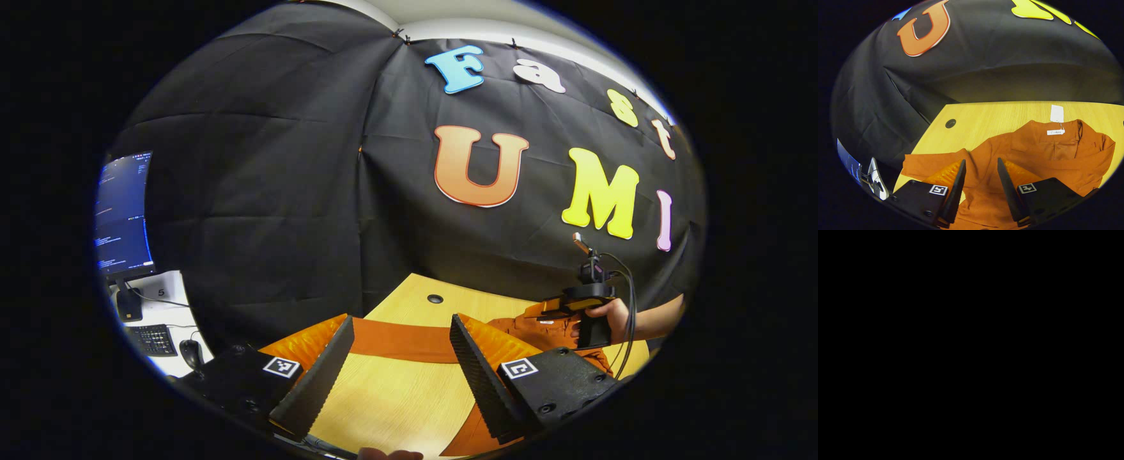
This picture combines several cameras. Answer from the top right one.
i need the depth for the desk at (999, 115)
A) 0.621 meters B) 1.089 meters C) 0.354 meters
C
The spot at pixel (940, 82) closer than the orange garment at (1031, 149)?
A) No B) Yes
A
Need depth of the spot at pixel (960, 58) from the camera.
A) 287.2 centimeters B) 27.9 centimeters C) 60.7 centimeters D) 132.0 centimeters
B
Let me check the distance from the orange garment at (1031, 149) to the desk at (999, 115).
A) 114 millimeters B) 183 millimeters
B
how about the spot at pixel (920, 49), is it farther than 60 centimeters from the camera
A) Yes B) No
B
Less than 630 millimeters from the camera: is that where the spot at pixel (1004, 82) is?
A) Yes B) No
A
